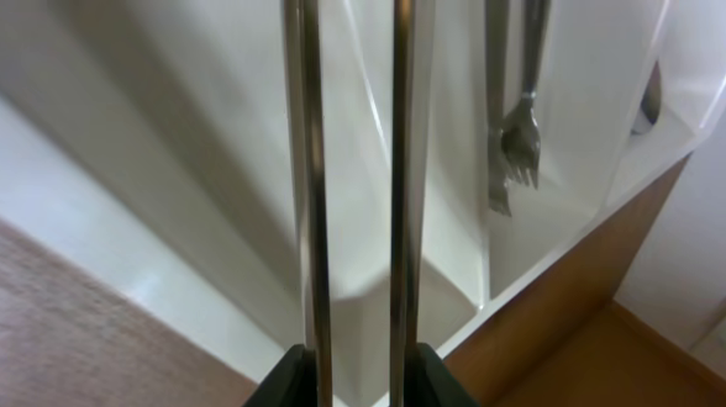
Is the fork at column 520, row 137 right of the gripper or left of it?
Right.
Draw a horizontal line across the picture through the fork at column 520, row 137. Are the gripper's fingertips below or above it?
Below.
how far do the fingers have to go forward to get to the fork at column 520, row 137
15.5 cm.
